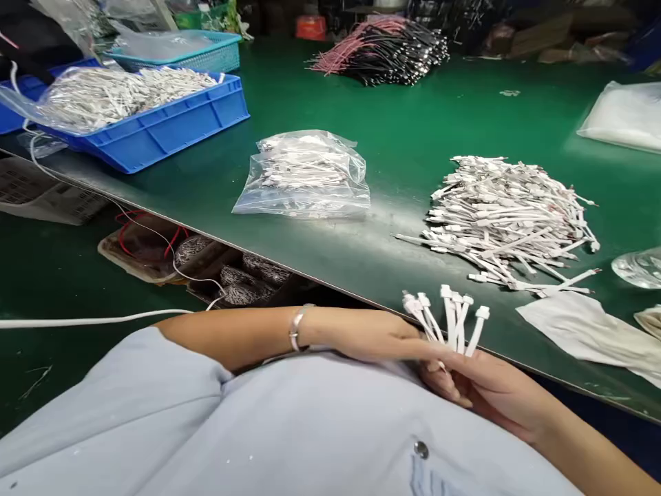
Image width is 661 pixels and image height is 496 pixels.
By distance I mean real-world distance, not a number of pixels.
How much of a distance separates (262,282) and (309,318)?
74.4 cm

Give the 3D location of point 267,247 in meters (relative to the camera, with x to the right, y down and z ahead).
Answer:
(-0.322, -0.001, 1.100)

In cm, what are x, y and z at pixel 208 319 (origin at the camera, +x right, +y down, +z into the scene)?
(-12.3, 9.6, 21.5)

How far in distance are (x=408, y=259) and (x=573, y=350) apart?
976 millimetres

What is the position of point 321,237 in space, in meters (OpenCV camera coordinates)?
(-0.045, -0.073, 1.110)

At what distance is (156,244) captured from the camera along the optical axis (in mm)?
992

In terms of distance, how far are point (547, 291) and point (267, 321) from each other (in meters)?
0.344

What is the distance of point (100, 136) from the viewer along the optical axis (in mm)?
342

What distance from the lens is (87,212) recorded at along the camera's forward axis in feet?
4.308

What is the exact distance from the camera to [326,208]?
1.194 ft

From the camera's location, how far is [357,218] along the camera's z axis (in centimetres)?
37.1

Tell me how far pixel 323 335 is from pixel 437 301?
157.7 centimetres

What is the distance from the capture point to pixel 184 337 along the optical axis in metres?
0.207

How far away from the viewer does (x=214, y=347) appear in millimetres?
204

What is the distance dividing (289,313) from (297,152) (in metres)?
0.403

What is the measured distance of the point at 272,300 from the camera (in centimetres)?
81.3

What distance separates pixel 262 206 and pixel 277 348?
27.7 cm

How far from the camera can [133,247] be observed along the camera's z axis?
0.967m
